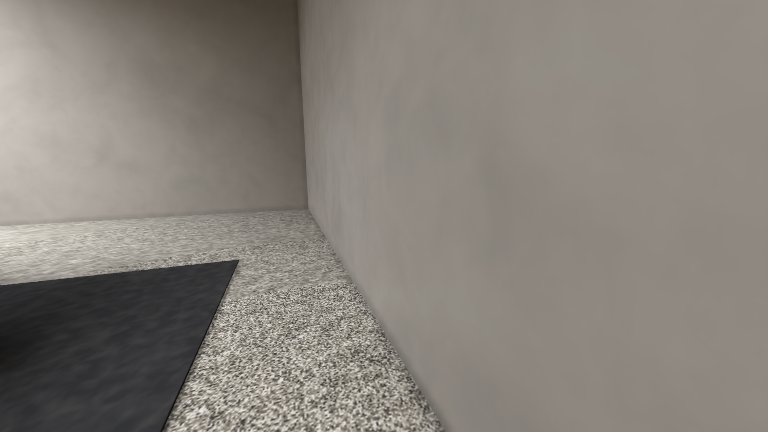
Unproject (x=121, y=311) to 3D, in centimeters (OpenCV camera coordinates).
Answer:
(-88.9, 32.4, 91.3)

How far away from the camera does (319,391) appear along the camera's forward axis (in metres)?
0.600

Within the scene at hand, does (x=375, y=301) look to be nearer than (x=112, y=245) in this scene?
Yes

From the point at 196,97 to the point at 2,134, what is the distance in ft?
4.719

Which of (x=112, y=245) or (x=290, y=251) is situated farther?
(x=112, y=245)

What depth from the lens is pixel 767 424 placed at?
158 mm

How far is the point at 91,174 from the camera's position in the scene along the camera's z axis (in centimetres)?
242.0

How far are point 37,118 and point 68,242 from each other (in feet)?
4.434

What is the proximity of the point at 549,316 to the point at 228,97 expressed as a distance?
10.554 feet

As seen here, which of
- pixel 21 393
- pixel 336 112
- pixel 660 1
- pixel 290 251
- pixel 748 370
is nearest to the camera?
pixel 748 370

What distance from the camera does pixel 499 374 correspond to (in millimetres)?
364

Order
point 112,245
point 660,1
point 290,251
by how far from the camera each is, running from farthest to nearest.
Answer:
point 112,245, point 290,251, point 660,1

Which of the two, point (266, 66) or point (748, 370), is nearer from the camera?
point (748, 370)

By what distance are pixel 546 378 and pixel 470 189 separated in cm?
24.4

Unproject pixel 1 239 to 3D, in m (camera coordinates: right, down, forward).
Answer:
(-2.635, 0.162, 1.856)

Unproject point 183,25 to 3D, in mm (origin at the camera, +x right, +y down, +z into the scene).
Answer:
(-1835, -1743, 2466)

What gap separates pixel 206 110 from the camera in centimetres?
263.6

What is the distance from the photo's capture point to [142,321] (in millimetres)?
854

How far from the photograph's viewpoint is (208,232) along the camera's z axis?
2.038m

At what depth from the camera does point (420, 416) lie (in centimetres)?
53.9

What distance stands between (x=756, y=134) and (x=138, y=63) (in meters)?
3.543

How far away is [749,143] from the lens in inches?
6.19

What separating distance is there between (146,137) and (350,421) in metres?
3.135
